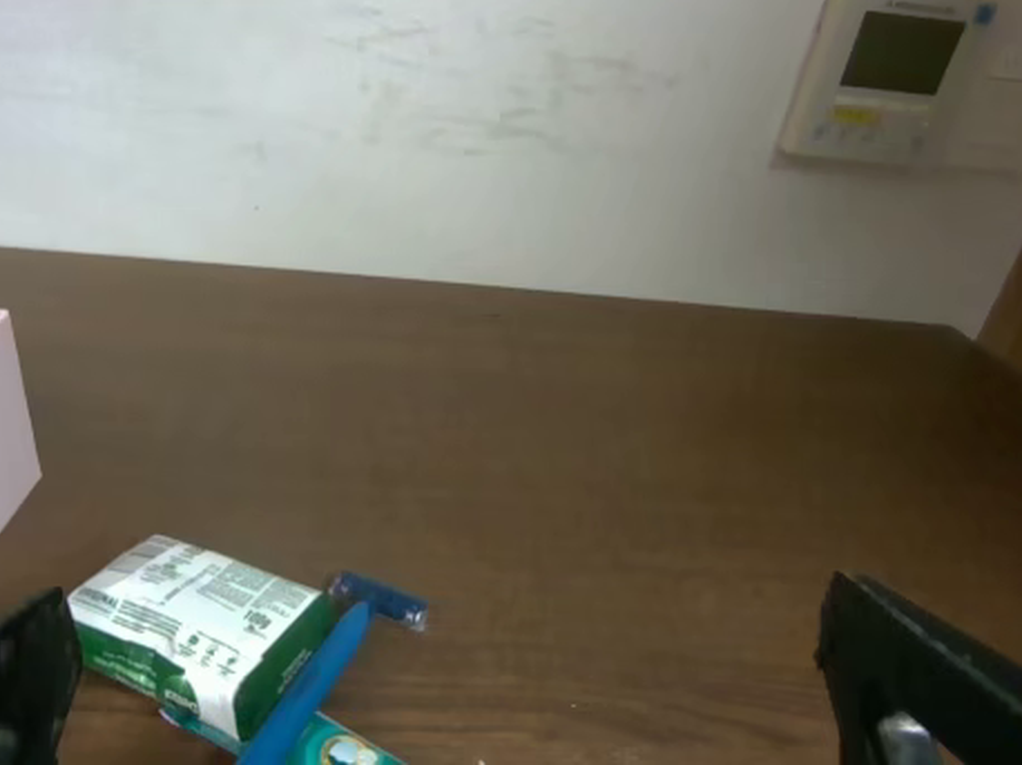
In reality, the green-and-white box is 5.3 cm wide.
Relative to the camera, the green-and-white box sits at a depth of 24.8 cm.
